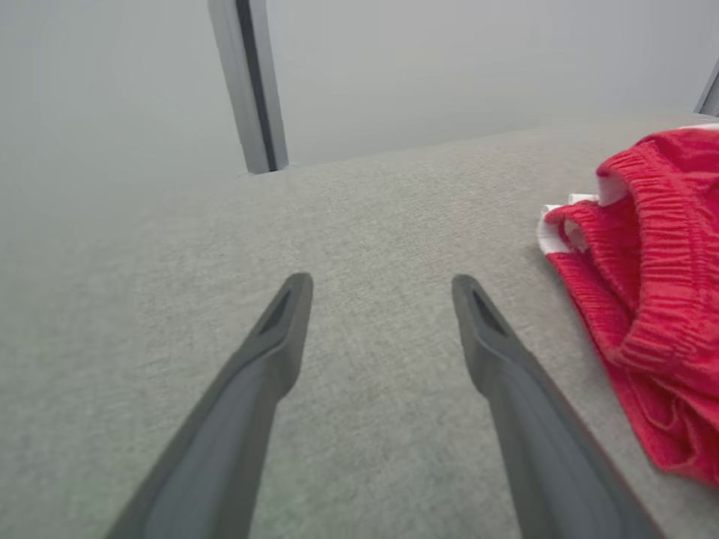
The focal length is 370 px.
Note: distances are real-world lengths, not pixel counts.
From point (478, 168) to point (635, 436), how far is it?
0.651ft

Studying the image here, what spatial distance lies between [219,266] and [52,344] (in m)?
0.07

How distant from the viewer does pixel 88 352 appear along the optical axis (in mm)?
161

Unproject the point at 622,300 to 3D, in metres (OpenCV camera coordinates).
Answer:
(0.110, 0.013, 0.143)

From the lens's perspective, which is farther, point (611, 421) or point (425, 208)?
point (425, 208)

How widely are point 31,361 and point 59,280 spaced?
0.06 meters

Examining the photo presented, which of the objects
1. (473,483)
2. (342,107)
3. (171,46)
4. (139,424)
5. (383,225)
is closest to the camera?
(473,483)

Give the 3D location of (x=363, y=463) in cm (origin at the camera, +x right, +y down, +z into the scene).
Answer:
(0.2, 6.0, 11.5)

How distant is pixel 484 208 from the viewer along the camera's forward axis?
0.22 m

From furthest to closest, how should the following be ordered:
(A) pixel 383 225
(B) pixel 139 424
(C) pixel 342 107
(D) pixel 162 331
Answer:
(C) pixel 342 107 → (A) pixel 383 225 → (D) pixel 162 331 → (B) pixel 139 424

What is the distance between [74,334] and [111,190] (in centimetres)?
43.3

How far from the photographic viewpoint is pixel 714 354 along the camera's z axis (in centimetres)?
10.0

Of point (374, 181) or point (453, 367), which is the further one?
point (374, 181)

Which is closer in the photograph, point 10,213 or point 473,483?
point 473,483

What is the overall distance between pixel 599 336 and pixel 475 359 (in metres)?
0.08

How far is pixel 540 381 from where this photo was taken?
0.07 metres

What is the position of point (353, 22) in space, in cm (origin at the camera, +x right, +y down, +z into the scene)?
(-0.9, -34.3, 49.4)

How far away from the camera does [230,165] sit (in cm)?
56.1

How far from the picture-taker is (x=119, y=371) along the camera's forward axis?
5.95 inches

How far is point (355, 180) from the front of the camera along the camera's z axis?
26.3cm

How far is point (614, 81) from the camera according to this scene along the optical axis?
0.68m

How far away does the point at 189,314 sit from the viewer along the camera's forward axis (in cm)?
17.2

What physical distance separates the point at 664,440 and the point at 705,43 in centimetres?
103.7
